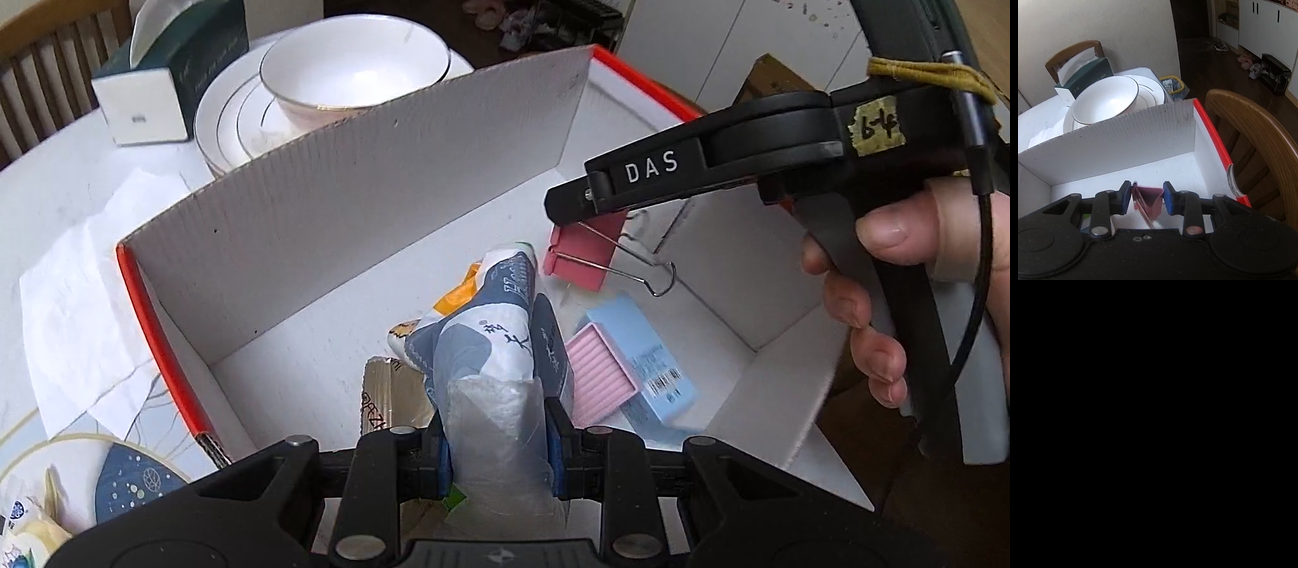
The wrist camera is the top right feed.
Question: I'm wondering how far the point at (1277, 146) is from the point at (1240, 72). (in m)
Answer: 1.854 metres.

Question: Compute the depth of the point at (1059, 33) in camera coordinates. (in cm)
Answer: 72.2 centimetres.

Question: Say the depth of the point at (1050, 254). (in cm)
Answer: 3.4 centimetres.

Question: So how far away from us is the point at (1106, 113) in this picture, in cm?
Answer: 26.9 centimetres.

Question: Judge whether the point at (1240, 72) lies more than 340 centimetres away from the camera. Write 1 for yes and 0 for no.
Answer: 0

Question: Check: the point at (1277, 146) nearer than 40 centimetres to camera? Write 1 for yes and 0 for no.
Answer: 1

